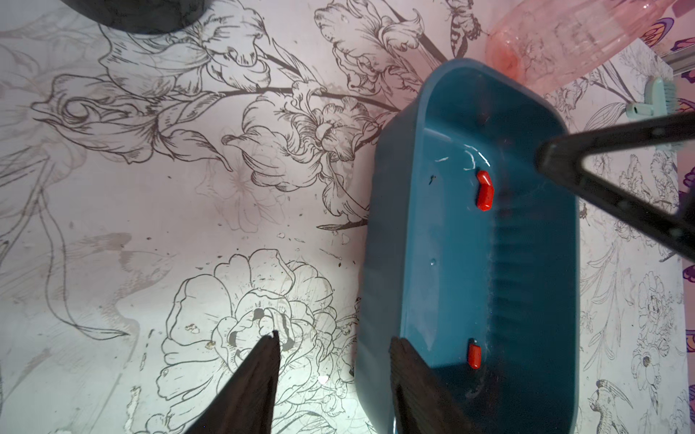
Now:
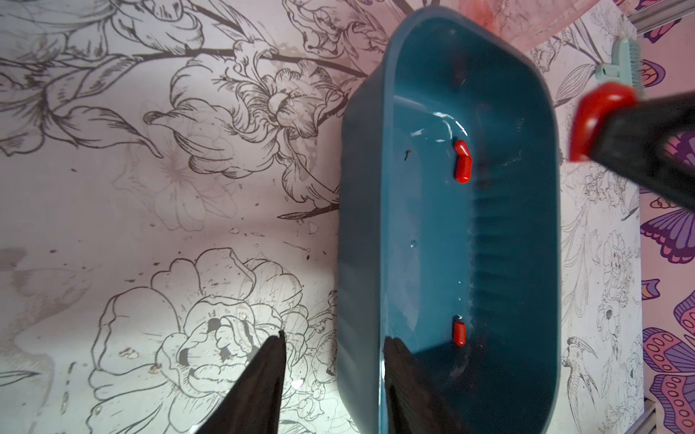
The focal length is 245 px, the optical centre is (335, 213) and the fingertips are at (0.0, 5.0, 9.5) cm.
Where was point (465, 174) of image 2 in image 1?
[486, 202]
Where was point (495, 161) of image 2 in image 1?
[516, 192]
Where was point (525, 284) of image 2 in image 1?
[543, 312]
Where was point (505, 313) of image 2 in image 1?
[522, 340]
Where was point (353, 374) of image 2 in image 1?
[373, 374]
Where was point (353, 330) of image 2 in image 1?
[376, 331]
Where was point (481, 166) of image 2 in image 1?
[503, 196]
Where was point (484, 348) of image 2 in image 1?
[500, 374]
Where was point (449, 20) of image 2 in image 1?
[474, 69]
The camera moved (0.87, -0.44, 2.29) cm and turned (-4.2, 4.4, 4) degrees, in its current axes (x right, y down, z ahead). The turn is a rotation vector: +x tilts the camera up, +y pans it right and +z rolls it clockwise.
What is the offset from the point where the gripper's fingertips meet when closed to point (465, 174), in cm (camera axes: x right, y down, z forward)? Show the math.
In image 1: (486, 202)
Lens distortion: small
Without the rotation = (486, 202) rotated by (4.2, -4.4, -4) degrees = (460, 175)
Shift in x = 460 - 465 = -5 px, too small to triangulate
Depth ~ 21.4 cm
Right of the camera ~ 11.4 cm
Down from the camera ~ -3.2 cm
Offset = (right, down, depth) - fingertips = (11.4, -3.2, 21.4) - (0.0, 5.0, 9.5) = (11.4, -8.2, 11.9) cm
Between the fingers? no
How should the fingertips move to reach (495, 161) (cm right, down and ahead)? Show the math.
In image 1: (516, 192)
Lens distortion: small
Without the rotation = (516, 192) rotated by (4.2, -4.4, -4) degrees = (488, 164)
Shift in x = 488 - 495 = -7 px, too small to triangulate
Depth ~ 21.1 cm
Right of the camera ~ 13.8 cm
Down from the camera ~ -4.2 cm
Offset = (right, down, depth) - fingertips = (13.8, -4.2, 21.1) - (0.0, 5.0, 9.5) = (13.8, -9.2, 11.6) cm
Between the fingers? no
